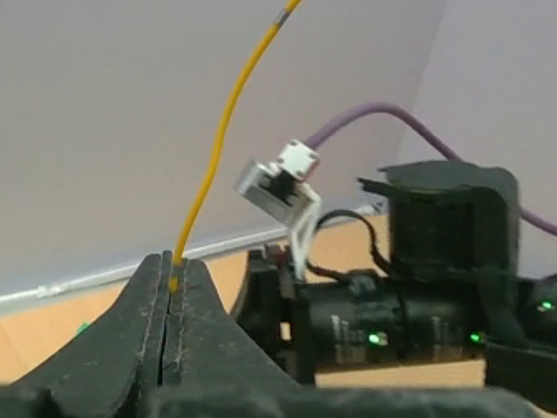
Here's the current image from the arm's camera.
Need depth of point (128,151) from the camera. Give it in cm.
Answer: roughly 67.5 cm
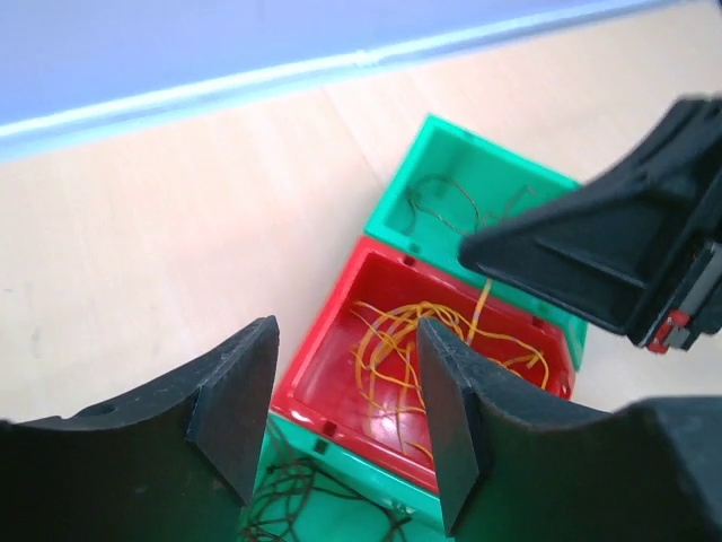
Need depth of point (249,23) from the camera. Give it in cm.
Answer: roughly 38.3 cm
